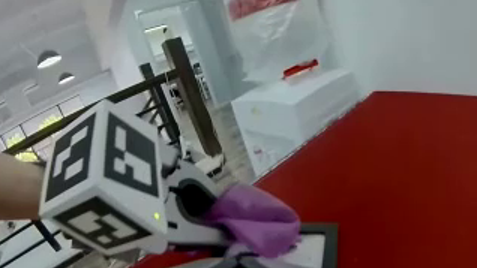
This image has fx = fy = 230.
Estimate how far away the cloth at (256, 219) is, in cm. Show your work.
True size ≈ 9.9 cm
Opposite edges: (219, 196), (295, 244)
Size in the image = √((295 − 219)² + (244 − 196)²) = 90 px
Depth = focal length × true size / size in the image = 230 × 9.9 / 90 = 25.3 cm
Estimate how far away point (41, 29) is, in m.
3.565
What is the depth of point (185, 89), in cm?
197.6
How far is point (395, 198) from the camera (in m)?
0.267
